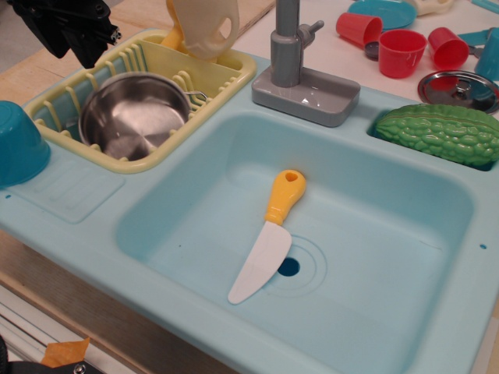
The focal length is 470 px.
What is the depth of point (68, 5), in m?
0.328
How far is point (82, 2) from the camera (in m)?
0.328
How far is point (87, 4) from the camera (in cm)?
32.7
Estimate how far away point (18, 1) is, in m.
0.358
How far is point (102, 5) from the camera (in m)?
0.326
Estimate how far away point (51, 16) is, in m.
0.353
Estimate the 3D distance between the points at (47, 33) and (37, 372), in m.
0.251
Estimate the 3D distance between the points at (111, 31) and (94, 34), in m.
0.015
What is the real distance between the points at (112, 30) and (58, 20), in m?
0.048
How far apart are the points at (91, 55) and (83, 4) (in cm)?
4.6
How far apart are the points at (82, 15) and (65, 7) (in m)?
0.014
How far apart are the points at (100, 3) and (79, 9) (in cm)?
1.4
